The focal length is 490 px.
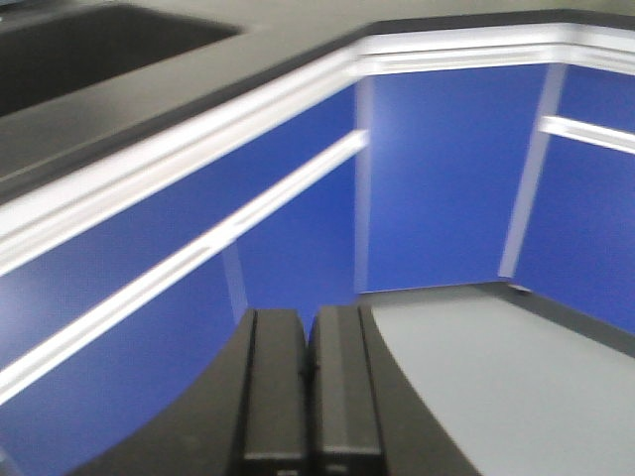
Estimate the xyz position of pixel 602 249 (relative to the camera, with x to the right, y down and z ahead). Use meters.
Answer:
(0.620, 0.069, 1.032)

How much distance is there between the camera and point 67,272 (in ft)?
1.69

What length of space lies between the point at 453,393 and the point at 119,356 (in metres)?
0.74

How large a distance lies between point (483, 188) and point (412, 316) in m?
0.37

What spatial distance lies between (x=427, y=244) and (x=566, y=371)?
0.40 metres

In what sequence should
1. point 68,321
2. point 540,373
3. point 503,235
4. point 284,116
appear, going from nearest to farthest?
point 68,321
point 284,116
point 540,373
point 503,235

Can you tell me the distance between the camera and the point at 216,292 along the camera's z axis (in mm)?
725

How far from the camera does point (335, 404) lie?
0.09m

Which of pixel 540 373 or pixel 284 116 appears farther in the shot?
pixel 540 373

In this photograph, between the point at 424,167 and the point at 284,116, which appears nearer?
the point at 284,116

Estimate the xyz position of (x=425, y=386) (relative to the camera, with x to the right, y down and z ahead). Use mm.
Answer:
(258, 369, 1069)

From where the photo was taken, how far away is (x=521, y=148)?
1.03 meters

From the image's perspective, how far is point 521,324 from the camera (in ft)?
3.91

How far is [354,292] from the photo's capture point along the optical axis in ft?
3.93

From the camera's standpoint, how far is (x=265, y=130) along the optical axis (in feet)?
2.29

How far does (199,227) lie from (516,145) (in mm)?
710

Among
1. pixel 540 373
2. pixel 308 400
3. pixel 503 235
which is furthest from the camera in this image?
pixel 503 235

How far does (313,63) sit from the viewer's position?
0.74 meters

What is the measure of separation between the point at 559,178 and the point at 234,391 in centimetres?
108.7

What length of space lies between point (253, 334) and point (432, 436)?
1.86 inches

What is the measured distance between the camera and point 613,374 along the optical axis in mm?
1062

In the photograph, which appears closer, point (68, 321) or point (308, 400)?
point (308, 400)

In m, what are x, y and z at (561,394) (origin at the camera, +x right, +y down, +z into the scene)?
(0.534, 0.372, 1.033)
